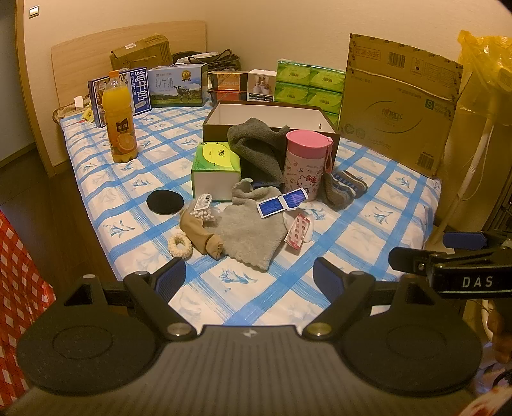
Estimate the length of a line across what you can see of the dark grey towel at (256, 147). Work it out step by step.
True span ≈ 13.6 cm
Edges: (253, 179), (259, 120)
Span in the image = √((259 − 253)² + (179 − 120)²) = 59 px
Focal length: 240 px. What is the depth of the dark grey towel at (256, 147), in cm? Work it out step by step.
Distance from the camera = focal length × true span ÷ span in the image = 240 × 13.6 ÷ 59 = 55.3 cm
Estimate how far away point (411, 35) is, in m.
0.754
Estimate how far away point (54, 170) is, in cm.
142.4
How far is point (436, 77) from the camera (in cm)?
46.7
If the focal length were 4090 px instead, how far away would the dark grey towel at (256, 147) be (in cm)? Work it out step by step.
Distance from the camera = focal length × true span ÷ span in the image = 4090 × 13.6 ÷ 59 = 942.8 cm
